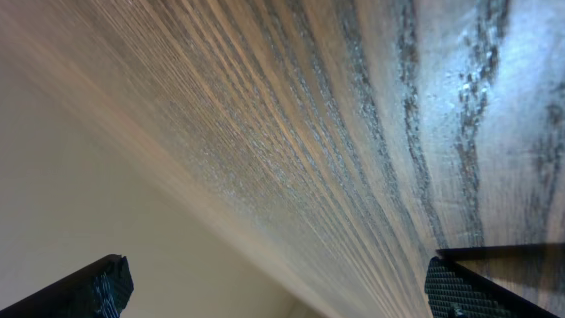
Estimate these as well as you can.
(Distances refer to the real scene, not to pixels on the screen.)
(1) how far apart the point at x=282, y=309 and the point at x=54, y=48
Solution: Looks like 1037 mm.
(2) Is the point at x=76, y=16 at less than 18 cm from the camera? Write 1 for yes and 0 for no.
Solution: 1
